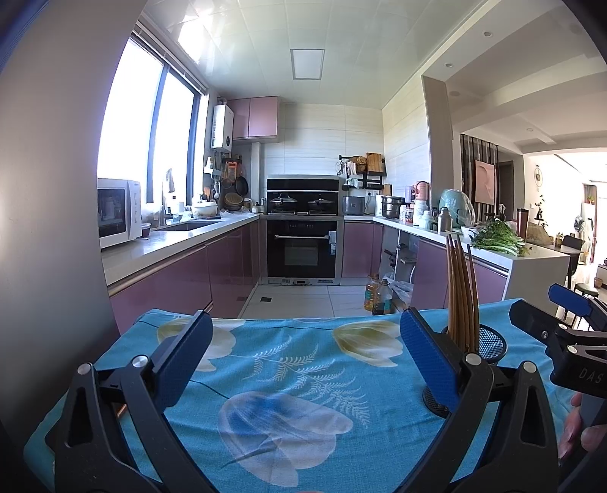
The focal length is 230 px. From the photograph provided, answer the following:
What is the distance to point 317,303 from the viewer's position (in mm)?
2177

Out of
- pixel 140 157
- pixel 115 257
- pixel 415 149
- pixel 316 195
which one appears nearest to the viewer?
pixel 115 257

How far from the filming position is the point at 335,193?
2.798 meters

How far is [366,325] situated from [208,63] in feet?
7.837

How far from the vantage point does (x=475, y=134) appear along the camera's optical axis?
2767 millimetres

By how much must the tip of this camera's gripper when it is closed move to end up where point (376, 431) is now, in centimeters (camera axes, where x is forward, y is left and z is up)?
(5.7, -7.8, -17.1)

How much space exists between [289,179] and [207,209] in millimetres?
1166

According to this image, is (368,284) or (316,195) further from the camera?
(316,195)

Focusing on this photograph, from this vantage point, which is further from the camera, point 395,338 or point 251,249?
point 251,249

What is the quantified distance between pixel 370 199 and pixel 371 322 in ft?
8.884

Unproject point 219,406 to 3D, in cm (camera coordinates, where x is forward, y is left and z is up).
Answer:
(21.8, 10.5, -19.5)

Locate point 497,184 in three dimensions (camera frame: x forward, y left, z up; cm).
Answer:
(292.6, -331.3, 104.0)

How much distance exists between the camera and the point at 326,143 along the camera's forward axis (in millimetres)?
2845

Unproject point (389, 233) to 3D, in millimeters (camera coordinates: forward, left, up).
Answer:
(2105, -779, 110)

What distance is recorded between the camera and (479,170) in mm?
2905

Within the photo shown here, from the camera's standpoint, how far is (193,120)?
6.619 feet

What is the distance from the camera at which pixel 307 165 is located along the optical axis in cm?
289.0

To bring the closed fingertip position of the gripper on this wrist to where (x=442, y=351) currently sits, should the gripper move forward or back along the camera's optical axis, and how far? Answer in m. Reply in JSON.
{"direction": "back", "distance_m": 0.058}

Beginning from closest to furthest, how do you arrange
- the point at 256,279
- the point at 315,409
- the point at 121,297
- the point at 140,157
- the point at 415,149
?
the point at 315,409
the point at 121,297
the point at 140,157
the point at 415,149
the point at 256,279

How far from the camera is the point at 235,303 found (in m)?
1.623

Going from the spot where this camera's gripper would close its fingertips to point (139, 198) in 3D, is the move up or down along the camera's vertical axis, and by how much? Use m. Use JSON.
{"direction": "up", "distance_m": 0.230}

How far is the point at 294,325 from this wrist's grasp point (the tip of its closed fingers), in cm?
29.4

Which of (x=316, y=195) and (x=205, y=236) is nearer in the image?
(x=205, y=236)

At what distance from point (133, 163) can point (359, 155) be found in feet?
8.494

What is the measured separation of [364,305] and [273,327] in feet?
5.943

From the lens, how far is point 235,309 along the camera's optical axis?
1621mm

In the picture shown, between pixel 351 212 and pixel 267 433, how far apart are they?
2.520 metres
